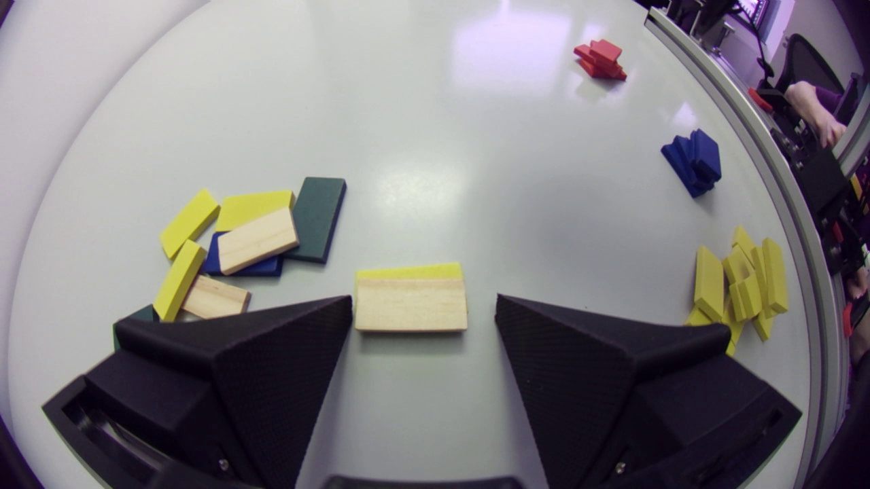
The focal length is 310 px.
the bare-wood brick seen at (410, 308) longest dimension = 4.1 centimeters
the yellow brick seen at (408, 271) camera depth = 12.3 centimeters
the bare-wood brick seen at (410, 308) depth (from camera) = 11.3 centimeters
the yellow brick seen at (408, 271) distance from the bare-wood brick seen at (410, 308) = 1.6 centimeters
